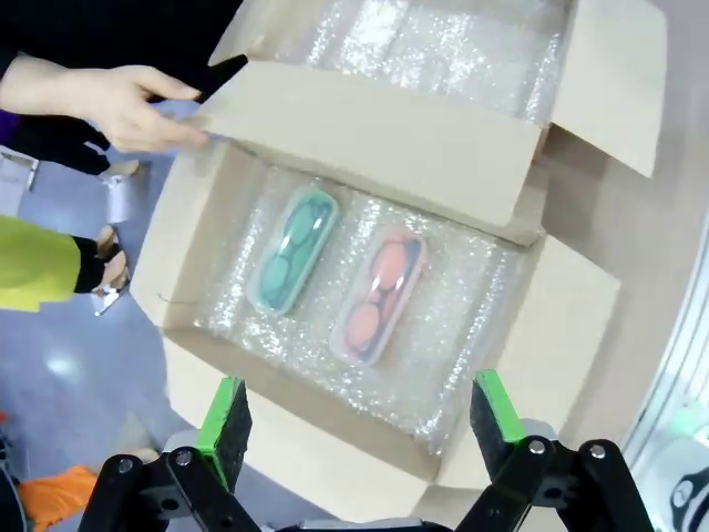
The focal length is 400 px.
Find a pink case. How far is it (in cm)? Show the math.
Pixel: (380, 293)
Opposite edges: (349, 360), (408, 230)
Apparent span = sqrt((408 - 349)^2 + (360 - 230)^2) = 143 px
Actual span ≈ 16.8 cm
Distance = focal length * actual span / apparent span = 400 * 16.8 / 143 = 47.0 cm
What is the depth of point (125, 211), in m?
1.835
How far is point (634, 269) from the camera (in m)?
0.378
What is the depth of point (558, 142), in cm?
41.4
